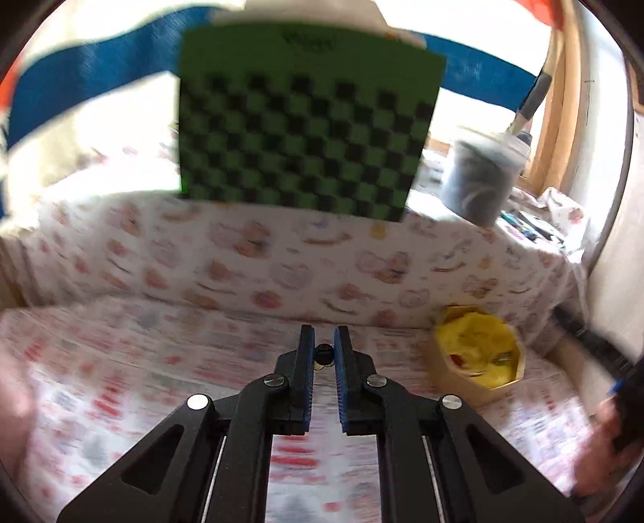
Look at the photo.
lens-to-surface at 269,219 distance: 19 cm
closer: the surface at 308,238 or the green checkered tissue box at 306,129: the green checkered tissue box at 306,129
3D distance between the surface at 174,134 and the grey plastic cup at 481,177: 26 cm
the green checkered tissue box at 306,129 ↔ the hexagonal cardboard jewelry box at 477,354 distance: 29 cm
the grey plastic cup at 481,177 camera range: 19 cm
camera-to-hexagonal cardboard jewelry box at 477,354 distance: 23 cm
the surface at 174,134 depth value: 13 cm
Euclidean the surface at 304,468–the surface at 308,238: 19 cm
